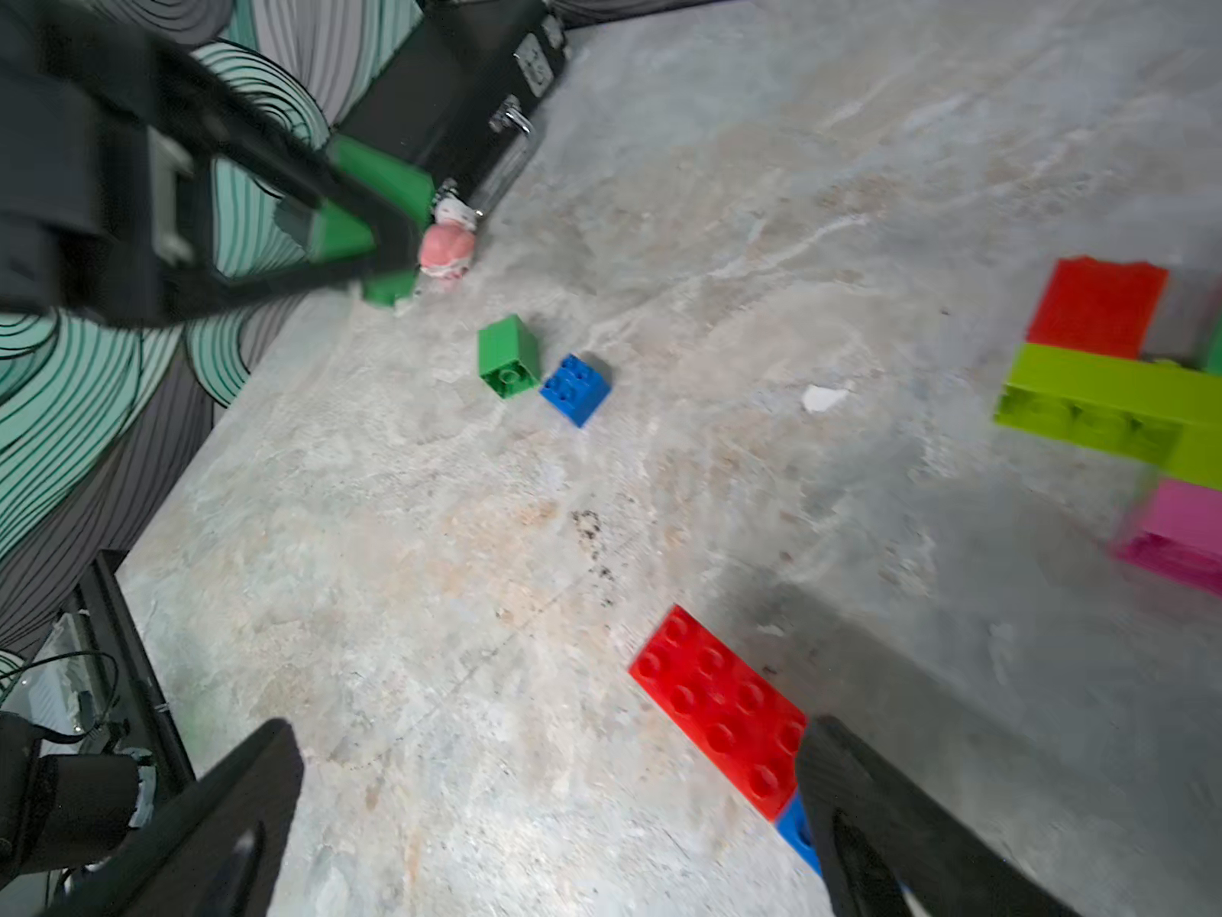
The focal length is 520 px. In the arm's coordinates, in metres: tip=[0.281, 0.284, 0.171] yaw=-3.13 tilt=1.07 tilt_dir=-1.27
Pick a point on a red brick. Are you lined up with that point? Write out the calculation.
Red brick: pixel (716, 702)
Spot straight below the gripper: (716, 771)
Error right in the picture: about 0.014 m
Error up in the picture: about 0.019 m
Picture right, in the arm's axes = (cos(yaw), sin(yaw)) = (cos(-3.13), sin(-3.13)) = (-1.000, -0.012)
Picture up, in the arm's axes = (-sin(yaw), cos(yaw)) = (0.012, -1.000)
Move = error right * picture right + error up * picture up = 0.014 * (-1.000, -0.012) + 0.019 * (0.012, -1.000) = (-0.014, -0.019) m
Goal = tip + move = (0.281, 0.284) + (-0.014, -0.019) = (0.267, 0.265) m
Length of the move = sqrt((-0.014)^2 + (-0.019)^2) = 0.024 m
Lined up (within 0.02 m)? 0.024 >= 0.02, so no
